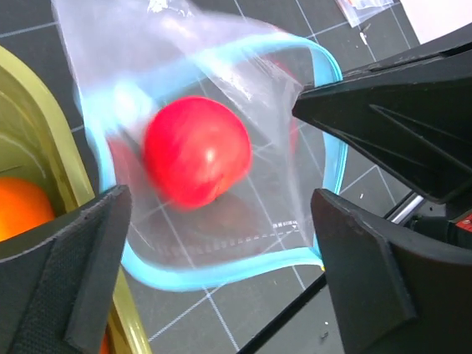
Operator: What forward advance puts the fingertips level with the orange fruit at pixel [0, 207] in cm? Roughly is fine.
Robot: 3
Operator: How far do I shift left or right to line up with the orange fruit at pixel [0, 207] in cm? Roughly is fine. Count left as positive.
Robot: 14
